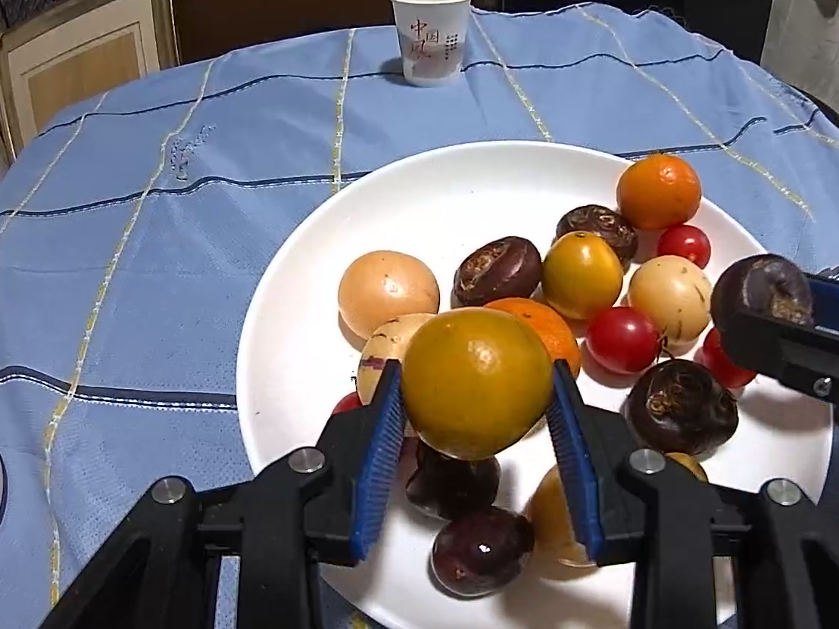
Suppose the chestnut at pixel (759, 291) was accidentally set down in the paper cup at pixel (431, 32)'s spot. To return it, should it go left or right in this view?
right
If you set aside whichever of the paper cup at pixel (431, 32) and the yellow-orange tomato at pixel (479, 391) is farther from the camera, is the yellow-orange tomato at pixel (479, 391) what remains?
yes
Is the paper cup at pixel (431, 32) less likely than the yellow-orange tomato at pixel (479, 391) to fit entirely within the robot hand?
yes
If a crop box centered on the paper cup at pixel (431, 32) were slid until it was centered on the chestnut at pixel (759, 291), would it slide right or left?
right
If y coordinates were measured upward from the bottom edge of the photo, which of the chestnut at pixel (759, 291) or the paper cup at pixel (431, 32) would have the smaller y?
the chestnut
